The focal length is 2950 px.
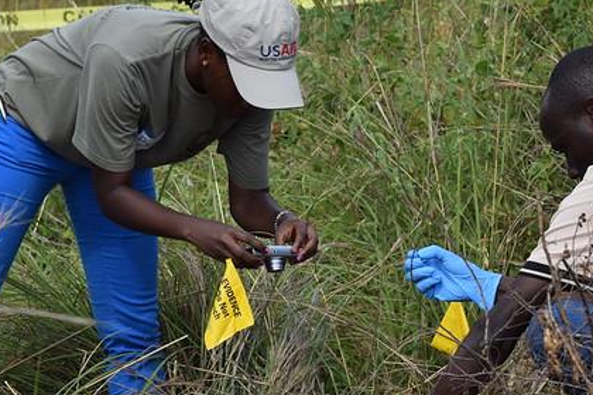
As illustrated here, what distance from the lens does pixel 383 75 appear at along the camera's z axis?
33.5ft

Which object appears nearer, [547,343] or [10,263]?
[547,343]

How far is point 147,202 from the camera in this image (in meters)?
7.72

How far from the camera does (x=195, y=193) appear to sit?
10.6 metres

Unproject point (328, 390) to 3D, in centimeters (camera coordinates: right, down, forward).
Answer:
(10, 58, 894)

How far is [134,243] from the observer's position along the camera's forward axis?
8.52m

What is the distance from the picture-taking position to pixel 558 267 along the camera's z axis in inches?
260

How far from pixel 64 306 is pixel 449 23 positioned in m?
2.50

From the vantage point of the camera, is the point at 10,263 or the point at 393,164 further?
the point at 393,164

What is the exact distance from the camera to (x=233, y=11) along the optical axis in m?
7.48

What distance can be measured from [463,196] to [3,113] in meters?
1.97

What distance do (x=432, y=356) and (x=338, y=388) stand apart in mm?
316

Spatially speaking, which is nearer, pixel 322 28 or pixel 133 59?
pixel 133 59

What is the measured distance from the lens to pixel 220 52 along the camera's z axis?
7.60 metres

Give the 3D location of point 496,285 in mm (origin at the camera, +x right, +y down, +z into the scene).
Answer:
(519, 229, 7647)

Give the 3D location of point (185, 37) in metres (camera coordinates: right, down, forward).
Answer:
(-0.29, -0.42, 7.81)

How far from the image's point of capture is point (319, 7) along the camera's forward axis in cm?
1060

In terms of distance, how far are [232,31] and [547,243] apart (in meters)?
1.12

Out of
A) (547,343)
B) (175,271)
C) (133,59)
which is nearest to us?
(547,343)

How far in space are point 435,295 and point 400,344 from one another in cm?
106

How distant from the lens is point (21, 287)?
29.3ft

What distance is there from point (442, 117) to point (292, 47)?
7.73ft

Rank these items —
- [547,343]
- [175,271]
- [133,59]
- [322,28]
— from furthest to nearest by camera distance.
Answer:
[322,28] > [175,271] > [133,59] > [547,343]
